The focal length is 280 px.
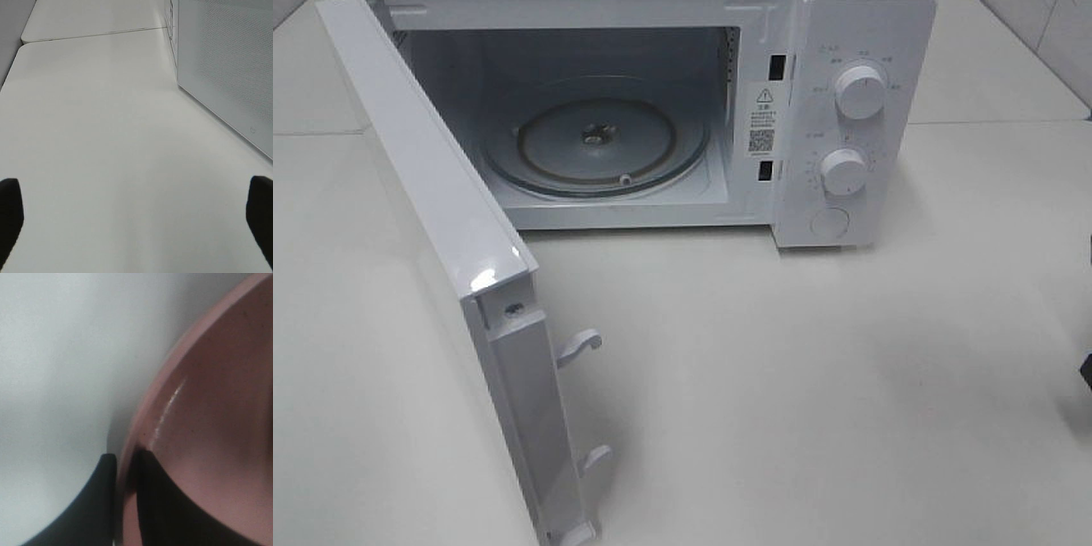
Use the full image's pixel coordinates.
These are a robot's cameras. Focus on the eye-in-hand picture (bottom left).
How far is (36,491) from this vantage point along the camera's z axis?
12.6cm

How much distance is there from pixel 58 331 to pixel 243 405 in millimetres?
79

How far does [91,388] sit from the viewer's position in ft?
0.37

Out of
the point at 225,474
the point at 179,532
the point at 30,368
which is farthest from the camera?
the point at 225,474

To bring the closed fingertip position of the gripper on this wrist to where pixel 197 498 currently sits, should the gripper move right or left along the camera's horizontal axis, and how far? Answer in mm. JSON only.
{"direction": "right", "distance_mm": 33}

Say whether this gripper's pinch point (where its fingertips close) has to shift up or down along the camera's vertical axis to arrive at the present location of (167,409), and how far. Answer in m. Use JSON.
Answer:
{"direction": "up", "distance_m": 0.027}

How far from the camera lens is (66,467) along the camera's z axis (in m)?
0.12

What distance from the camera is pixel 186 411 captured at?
4.62 inches

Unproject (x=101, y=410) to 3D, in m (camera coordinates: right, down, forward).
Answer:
(-0.014, 0.000, 0.116)

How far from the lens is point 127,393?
0.376 ft

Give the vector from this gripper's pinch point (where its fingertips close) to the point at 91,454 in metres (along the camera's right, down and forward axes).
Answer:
(-0.013, -0.007, 0.002)

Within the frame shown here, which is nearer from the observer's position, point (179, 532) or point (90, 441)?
point (179, 532)

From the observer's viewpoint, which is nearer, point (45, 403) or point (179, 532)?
point (179, 532)

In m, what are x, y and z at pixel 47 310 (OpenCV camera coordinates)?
(-0.032, -0.035, 0.100)

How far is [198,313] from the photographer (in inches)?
4.19

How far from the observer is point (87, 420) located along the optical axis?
11.7 cm

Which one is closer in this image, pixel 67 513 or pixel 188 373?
pixel 67 513

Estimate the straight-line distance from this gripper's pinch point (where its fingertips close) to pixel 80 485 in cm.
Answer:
2.1

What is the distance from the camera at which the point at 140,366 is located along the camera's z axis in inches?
4.37

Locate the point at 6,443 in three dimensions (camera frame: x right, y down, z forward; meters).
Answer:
(-0.054, 0.014, 0.117)

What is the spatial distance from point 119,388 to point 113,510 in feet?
0.15

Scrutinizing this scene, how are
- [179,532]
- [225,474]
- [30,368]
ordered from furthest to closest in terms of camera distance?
[225,474] → [30,368] → [179,532]

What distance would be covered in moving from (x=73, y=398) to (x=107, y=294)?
0.136 feet

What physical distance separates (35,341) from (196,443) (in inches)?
3.01

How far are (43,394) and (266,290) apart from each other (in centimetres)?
9.2

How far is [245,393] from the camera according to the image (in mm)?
117
